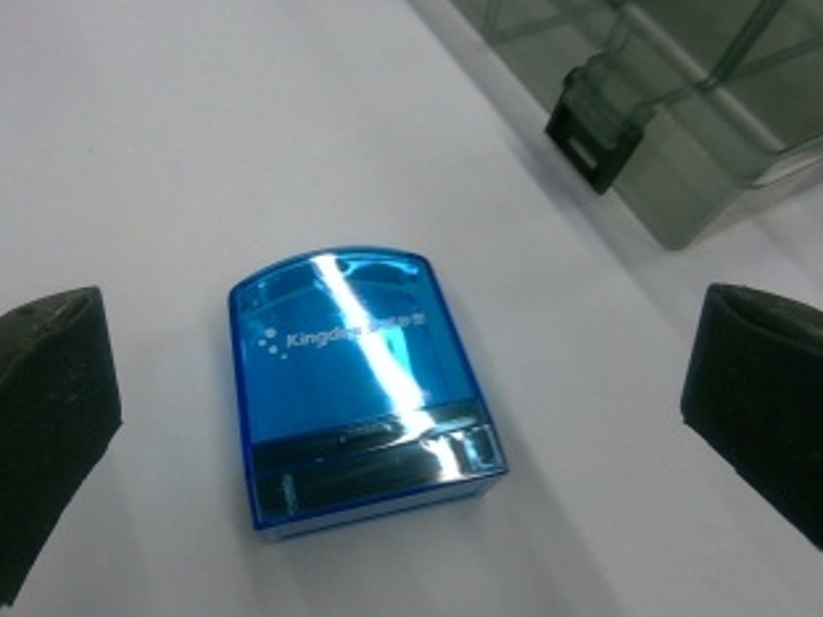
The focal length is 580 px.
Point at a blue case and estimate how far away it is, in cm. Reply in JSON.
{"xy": [367, 428], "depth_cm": 11.4}
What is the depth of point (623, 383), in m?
0.141
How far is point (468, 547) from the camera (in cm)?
12.2
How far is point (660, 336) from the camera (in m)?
0.148
